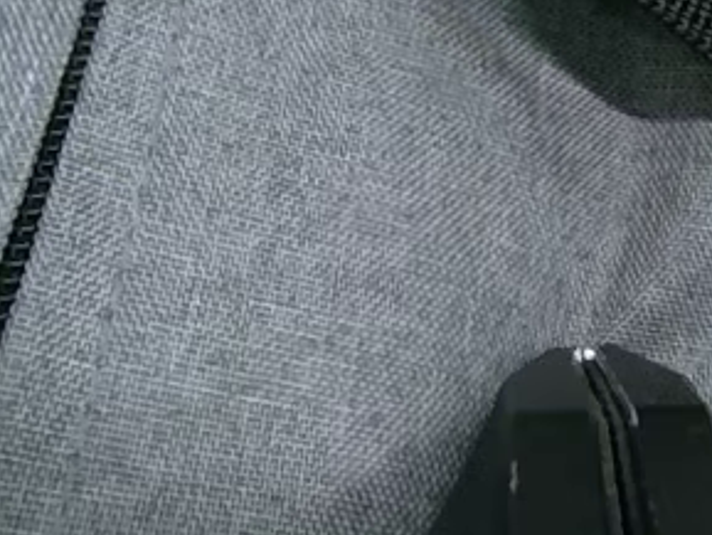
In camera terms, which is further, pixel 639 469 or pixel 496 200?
pixel 496 200

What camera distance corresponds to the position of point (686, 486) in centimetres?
6.7

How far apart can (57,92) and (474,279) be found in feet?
0.14

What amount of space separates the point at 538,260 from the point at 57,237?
0.154 ft

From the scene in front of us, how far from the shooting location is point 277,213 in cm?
9.7

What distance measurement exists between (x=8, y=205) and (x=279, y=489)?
0.116ft

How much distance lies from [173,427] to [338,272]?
0.02m

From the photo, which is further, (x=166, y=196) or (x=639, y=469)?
(x=166, y=196)

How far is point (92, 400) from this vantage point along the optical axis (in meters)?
0.09

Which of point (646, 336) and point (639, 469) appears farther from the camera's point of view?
point (646, 336)

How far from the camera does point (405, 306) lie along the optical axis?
0.317 ft

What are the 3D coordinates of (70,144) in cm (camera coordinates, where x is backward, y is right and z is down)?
(-9.5, -2.6, -1.2)

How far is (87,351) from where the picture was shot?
0.294 ft

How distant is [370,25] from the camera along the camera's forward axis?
0.357 feet

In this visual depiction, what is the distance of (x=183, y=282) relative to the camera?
0.09m

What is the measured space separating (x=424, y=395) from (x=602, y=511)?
0.03 metres

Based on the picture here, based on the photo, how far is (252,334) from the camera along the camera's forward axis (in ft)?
0.30

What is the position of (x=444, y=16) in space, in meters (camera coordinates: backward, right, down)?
(-0.112, 0.010, -0.029)

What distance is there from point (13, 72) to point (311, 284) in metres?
0.04

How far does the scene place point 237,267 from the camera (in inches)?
3.71

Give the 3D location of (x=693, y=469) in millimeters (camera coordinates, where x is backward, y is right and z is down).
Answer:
(-68, 25, 15)
